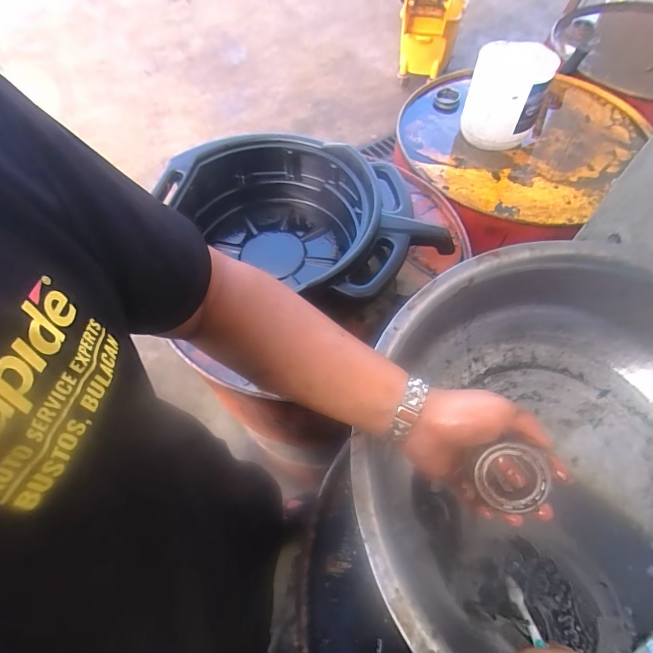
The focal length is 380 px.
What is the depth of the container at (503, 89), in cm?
81.0
